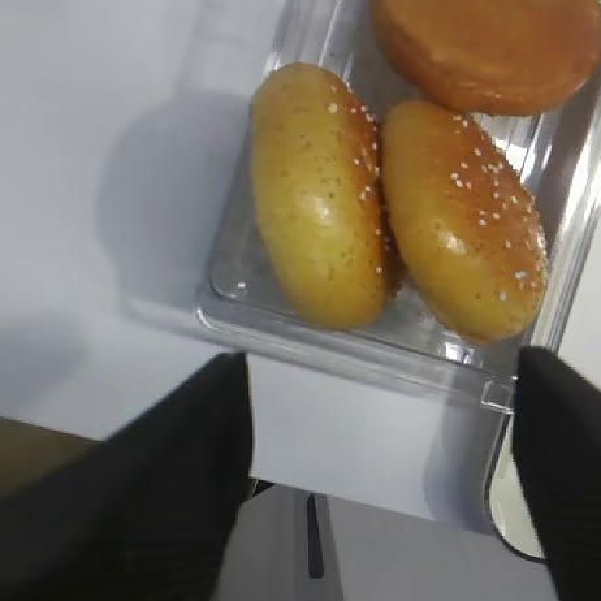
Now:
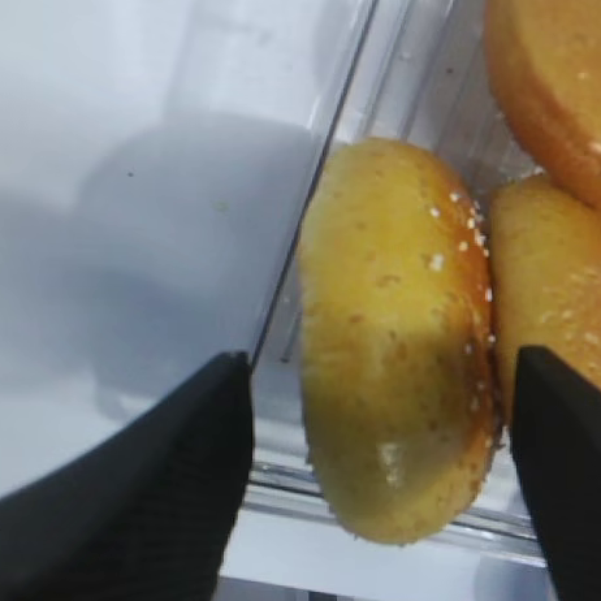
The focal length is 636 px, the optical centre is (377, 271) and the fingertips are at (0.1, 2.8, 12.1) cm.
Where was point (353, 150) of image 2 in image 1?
[278, 71]
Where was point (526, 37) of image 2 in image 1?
[388, 0]
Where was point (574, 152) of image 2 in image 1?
[423, 64]
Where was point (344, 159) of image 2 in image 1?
[272, 77]
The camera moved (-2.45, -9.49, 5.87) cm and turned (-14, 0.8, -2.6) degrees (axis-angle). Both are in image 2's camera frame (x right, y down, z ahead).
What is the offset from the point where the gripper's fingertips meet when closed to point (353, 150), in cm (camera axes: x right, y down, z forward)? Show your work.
Same point in image 1: (278, 71)
Lens distortion: small
With the camera's turn undone = (278, 71) rotated by (14, -0.8, 2.6) degrees = (271, -124)
Parallax in y = -124 − 150 = -274 px
Pixels from centre = -124 − 271 = -395 px
Depth = (focal length × move down − pixels from centre × move ahead) / parallax = (636 × (-9.49) − (-395) × 5.87) / (-274) = (-6035.64 − (-2318.65)) / (-274) = -3716.99 / (-274) = 13.6 cm
Right of the camera = (x − centre x) × depth / focal length = (353 − 377) × 13.6 / 636 = -0.5 cm
Down from the camera = (y − centre y) × depth / focal length = (150 − 271) × 13.6 / 636 = -2.6 cm
From the fingertips = (right, down, depth) − fingertips = (-0.5, -2.6, 13.6) − (0.1, 2.8, 12.1) = (-0.6, -5.4, 1.5) cm
Is that point where the fingertips would close? no
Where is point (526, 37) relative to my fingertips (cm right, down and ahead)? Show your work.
Same point in image 1: (388, 0)
Lens distortion: small
With the camera's turn undone = (388, 0) rotated by (14, -0.8, 2.6) degrees = (398, -209)
Parallax in y = -209 − 37 = -246 px
Pixels from centre = -209 − 271 = -480 px
Depth = (focal length × move down − pixels from centre × move ahead) / parallax = (636 × (-9.49) − (-480) × 5.87) / (-246) = (-6035.64 − (-2817.6)) / (-246) = -3218.04 / (-246) = 13.1 cm
Right of the camera = (x − centre x) × depth / focal length = (526 − 377) × 13.1 / 636 = 3.1 cm
Down from the camera = (y − centre y) × depth / focal length = (37 − 271) × 13.1 / 636 = -4.8 cm
From the fingertips = (right, down, depth) − fingertips = (3.1, -4.8, 13.1) − (0.1, 2.8, 12.1) = (3.0, -7.6, 1.0) cm
Is that point where the fingertips would close? no
